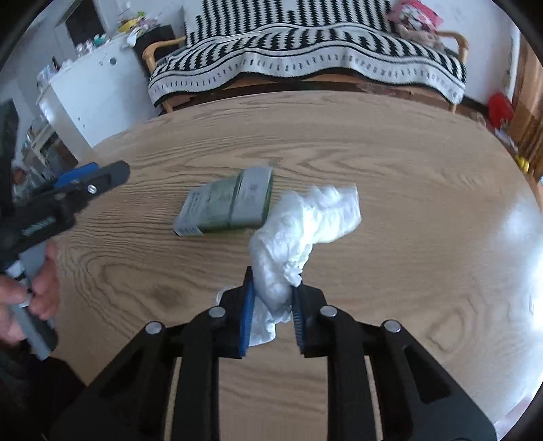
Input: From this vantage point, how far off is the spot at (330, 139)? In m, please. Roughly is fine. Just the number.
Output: 0.25
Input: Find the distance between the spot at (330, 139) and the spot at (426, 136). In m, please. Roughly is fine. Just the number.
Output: 0.16
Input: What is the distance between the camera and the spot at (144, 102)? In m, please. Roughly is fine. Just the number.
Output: 1.26
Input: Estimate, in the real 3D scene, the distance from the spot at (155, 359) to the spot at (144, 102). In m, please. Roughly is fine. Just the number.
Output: 1.89
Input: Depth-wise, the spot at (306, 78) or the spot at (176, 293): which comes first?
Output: spot at (176, 293)
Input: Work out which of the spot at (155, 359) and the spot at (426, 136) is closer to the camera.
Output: spot at (155, 359)
